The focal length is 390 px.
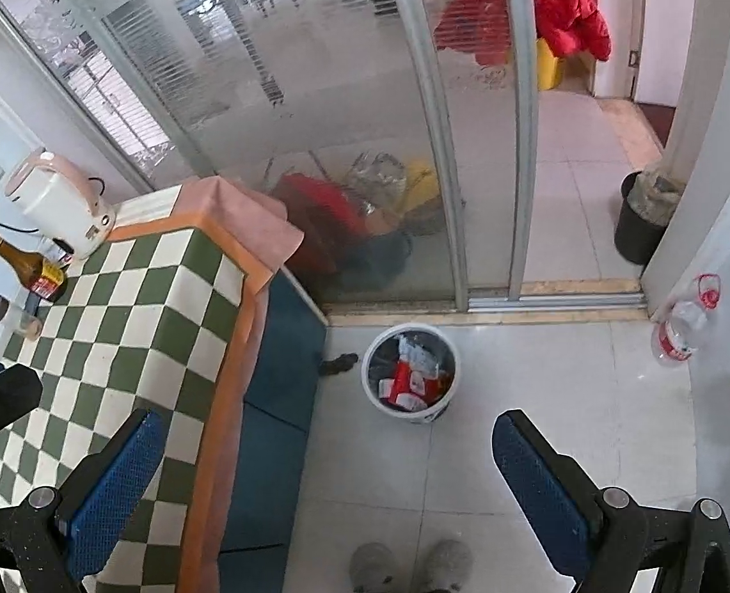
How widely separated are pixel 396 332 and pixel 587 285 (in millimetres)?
724

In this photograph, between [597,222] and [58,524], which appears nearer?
[58,524]

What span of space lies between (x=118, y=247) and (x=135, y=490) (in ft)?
2.498

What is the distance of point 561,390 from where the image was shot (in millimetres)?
1078

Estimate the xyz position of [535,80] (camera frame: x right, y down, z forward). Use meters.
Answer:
(0.311, -0.378, 0.584)

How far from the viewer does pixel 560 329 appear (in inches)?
46.13

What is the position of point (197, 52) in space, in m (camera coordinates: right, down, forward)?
(-0.292, -0.446, 0.576)

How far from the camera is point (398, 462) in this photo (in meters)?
1.091

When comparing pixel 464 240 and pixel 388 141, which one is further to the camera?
pixel 464 240

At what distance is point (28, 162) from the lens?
54.1 centimetres

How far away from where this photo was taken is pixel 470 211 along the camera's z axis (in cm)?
94.0

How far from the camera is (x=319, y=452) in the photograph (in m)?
1.149

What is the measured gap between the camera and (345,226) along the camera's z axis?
1003 mm

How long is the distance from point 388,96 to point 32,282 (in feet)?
2.629

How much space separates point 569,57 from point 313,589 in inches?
112.25

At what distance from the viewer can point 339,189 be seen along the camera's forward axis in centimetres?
88.5

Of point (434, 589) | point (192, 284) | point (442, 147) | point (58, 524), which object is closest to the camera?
point (58, 524)

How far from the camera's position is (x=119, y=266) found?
654 mm

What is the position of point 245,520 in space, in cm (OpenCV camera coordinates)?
(-26.3, 51.5, 77.8)

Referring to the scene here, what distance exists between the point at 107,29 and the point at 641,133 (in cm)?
211.7

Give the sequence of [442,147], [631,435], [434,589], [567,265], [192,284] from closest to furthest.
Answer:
1. [192,284]
2. [442,147]
3. [434,589]
4. [631,435]
5. [567,265]

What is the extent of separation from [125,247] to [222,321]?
256 mm
